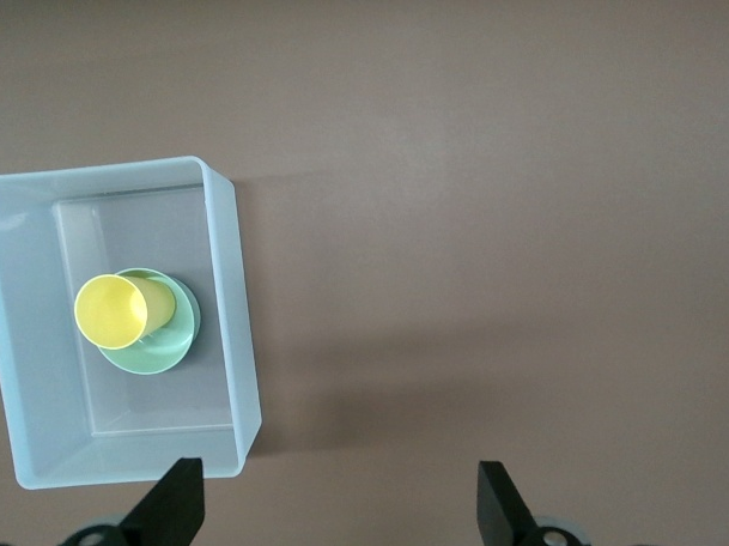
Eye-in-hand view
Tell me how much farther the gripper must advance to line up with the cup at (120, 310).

Approx. 13.0 inches.

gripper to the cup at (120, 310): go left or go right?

Left.

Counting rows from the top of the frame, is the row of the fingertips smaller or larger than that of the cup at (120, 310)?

Larger.

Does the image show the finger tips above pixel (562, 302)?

No.

